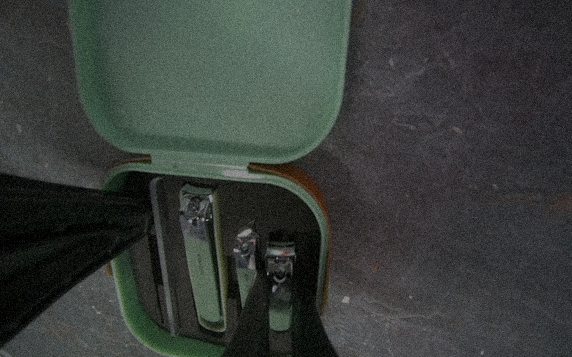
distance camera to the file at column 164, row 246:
10.2 cm
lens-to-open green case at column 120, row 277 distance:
10.8 cm
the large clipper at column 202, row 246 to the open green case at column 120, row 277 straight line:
5.4 cm
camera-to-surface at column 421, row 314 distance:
10.6 cm
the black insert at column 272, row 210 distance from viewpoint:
9.3 cm
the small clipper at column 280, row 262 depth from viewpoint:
8.7 cm
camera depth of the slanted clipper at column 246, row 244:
9.4 cm
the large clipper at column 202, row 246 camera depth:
9.7 cm
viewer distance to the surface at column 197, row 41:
7.9 cm
